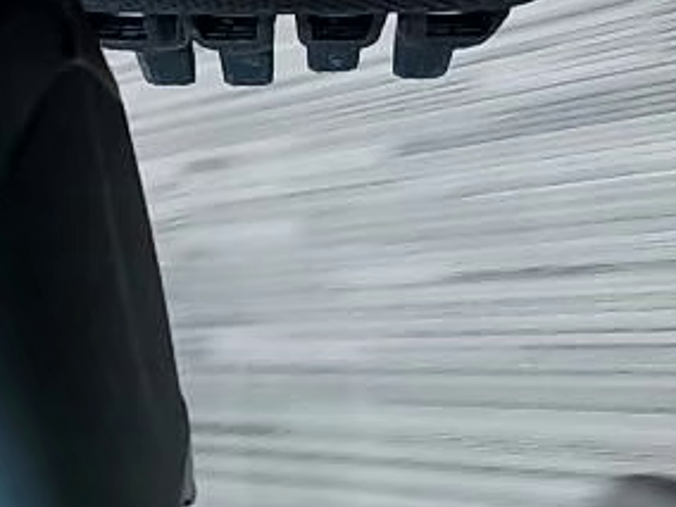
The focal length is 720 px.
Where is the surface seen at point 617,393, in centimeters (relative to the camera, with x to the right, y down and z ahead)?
(20.4, 10.3, 54.1)

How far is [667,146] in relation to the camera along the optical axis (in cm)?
55.1

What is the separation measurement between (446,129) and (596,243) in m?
0.162

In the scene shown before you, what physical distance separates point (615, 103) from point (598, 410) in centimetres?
23.7

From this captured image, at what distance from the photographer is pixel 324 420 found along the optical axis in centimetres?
64.3

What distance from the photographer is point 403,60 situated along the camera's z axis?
0.126m

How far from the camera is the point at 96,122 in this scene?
0.054 metres

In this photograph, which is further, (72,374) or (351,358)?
(351,358)

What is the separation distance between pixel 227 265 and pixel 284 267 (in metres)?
0.068

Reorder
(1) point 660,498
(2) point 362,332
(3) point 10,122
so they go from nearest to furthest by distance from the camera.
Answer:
(3) point 10,122 → (1) point 660,498 → (2) point 362,332

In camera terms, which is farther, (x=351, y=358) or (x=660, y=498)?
(x=351, y=358)

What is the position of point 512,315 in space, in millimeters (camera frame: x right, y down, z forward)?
(139, 49, 584)

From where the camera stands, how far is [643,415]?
0.531 m

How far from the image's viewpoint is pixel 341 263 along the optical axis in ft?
2.171

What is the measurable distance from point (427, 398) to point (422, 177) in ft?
0.627

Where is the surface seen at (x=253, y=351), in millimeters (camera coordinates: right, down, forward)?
(-82, 93, 689)

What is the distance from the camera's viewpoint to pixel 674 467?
0.518 meters

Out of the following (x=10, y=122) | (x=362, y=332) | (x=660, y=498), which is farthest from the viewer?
(x=362, y=332)

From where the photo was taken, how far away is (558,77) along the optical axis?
0.598 meters

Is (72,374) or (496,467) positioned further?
(496,467)

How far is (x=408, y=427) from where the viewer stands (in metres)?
0.608

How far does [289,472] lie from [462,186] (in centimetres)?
29.7

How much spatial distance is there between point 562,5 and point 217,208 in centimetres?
37.5
